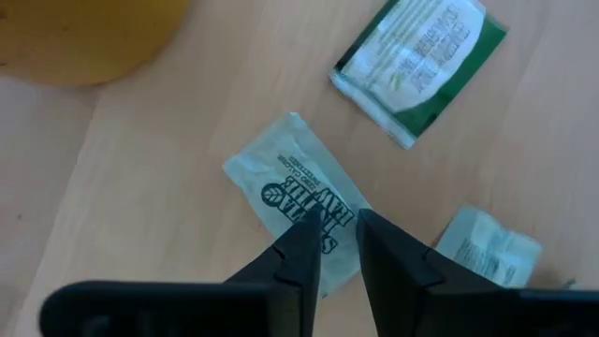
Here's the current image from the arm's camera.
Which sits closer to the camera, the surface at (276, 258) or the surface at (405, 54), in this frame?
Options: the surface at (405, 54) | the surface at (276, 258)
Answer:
the surface at (276, 258)
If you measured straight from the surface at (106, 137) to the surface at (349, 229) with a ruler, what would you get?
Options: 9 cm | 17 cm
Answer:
9 cm
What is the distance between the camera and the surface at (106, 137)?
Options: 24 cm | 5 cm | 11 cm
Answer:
11 cm
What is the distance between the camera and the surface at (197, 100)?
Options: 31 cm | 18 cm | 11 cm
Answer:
11 cm
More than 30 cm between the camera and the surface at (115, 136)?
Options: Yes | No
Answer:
No
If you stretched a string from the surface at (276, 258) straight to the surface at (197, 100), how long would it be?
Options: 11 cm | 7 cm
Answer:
7 cm
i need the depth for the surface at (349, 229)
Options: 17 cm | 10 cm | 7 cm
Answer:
10 cm
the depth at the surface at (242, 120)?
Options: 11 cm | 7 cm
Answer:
11 cm
